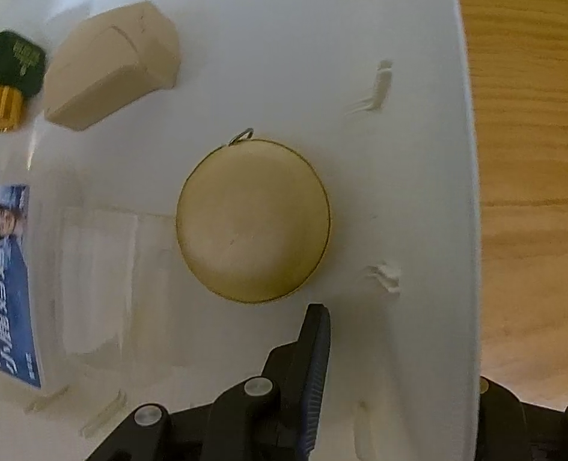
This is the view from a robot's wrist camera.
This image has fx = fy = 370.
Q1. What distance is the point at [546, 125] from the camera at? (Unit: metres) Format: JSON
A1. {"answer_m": 0.13}

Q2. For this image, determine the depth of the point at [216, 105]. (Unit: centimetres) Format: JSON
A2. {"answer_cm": 15}

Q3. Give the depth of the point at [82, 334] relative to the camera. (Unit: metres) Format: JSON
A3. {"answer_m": 0.15}

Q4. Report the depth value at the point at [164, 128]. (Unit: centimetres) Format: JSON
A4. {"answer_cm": 15}

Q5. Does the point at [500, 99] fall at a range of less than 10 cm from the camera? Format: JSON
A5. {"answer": false}

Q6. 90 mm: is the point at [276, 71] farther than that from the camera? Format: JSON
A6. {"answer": true}

